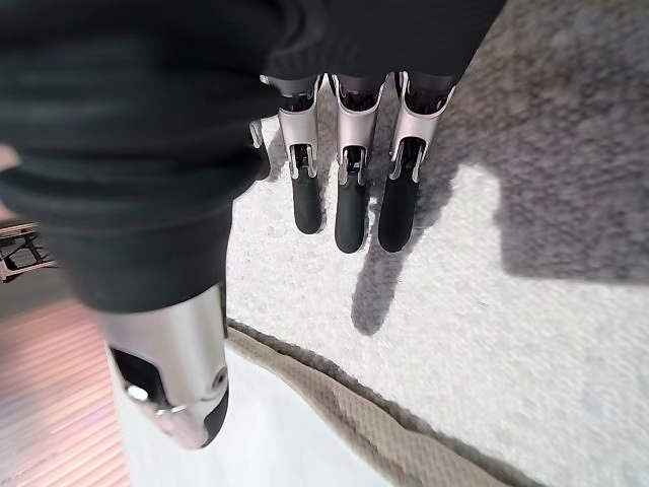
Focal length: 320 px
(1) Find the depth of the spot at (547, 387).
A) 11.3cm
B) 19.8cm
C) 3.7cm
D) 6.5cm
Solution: A) 11.3cm
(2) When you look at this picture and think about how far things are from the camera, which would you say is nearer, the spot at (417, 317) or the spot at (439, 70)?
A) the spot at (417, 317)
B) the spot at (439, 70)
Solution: B) the spot at (439, 70)
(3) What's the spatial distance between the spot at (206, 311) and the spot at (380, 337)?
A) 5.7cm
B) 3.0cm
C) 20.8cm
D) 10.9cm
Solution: D) 10.9cm
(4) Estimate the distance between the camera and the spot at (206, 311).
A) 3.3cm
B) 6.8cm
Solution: B) 6.8cm
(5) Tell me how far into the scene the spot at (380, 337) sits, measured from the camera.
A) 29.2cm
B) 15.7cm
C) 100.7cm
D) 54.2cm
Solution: B) 15.7cm
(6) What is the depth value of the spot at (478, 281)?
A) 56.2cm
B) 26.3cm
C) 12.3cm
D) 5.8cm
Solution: C) 12.3cm
